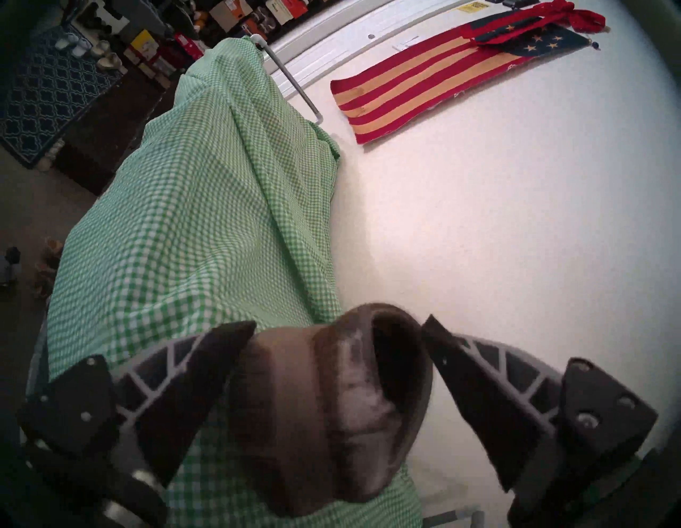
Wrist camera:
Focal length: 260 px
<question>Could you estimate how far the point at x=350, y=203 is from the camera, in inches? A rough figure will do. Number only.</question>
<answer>22</answer>
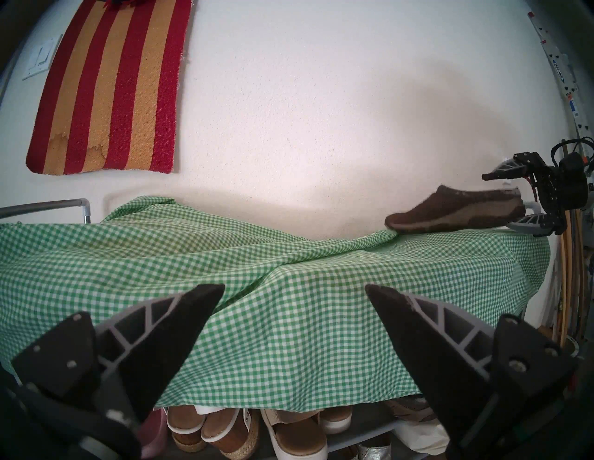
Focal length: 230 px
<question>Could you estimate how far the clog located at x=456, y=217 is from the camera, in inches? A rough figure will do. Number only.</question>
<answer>14</answer>
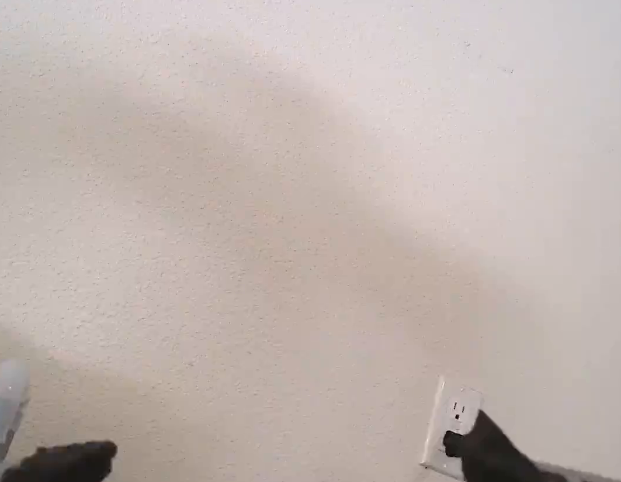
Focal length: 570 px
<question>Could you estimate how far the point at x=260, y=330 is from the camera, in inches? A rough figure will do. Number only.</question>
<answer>24</answer>
